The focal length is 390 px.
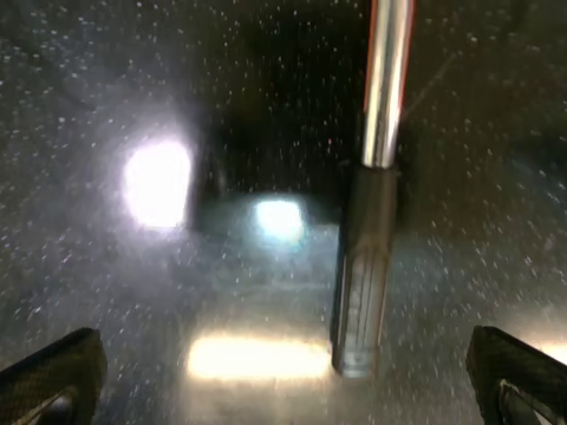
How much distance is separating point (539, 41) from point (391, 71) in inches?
1.77

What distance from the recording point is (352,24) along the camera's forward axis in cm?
10.6

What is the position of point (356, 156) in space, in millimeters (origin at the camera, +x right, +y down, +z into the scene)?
(21, -16, 114)

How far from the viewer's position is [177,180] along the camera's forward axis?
0.406ft

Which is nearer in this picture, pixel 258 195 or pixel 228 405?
pixel 258 195

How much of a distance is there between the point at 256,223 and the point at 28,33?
0.085 meters

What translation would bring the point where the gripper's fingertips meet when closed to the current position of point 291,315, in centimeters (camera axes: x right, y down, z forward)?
(0.2, 0.6, 4.2)

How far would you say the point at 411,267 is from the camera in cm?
13.3

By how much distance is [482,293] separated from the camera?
0.135m

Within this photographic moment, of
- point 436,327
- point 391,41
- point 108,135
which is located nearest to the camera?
point 391,41

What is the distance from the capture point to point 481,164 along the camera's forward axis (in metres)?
0.119

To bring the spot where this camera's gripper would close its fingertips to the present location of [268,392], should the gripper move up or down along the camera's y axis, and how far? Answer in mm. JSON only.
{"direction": "down", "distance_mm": 41}

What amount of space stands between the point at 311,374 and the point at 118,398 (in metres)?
0.081

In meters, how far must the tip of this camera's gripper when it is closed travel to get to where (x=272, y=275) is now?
0.038

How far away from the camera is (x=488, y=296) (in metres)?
0.136

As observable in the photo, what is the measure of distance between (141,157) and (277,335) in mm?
80

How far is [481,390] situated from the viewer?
0.301ft

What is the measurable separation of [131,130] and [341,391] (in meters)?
0.124

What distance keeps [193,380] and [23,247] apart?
0.263 ft

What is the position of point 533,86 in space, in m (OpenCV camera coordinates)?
(0.072, -0.036, 0.110)

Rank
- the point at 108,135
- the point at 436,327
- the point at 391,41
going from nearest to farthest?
the point at 391,41, the point at 108,135, the point at 436,327

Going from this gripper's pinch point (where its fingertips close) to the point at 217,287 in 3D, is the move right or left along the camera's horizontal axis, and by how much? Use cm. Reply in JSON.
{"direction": "left", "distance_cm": 2.5}

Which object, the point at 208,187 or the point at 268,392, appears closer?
the point at 208,187

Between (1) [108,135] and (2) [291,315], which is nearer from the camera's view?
(1) [108,135]

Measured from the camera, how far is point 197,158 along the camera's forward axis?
0.121 metres

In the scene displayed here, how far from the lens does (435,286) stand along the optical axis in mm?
135

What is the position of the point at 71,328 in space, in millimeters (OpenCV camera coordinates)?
(-81, 44, 147)
